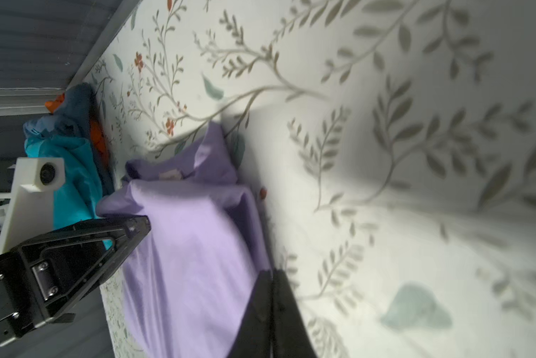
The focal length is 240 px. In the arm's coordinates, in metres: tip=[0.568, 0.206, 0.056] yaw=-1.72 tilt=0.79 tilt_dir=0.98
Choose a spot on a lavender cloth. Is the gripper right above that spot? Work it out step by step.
Lavender cloth: at (190, 271)
Where the gripper would land: (323, 240)
Offset right in the image ~ -0.111 m
Offset up in the image ~ -0.059 m
Image right, in the arm's axes = (cos(yaw), sin(yaw)) = (cos(-1.72), sin(-1.72)) = (-0.149, -0.989)
Image up, in the arm's axes = (-sin(yaw), cos(yaw)) = (0.989, -0.149)
Move = offset right * image right + offset up * image up = -0.111 * (-0.149, -0.989) + (-0.059) * (0.989, -0.149) = (-0.042, 0.119) m
New position = tip + move = (0.568, 0.206) + (-0.042, 0.119) = (0.526, 0.325) m
Length of the move = sqrt((-0.042)**2 + 0.119**2) = 0.126 m
Lined up (within 0.02 m)? 0.126 >= 0.02, so no
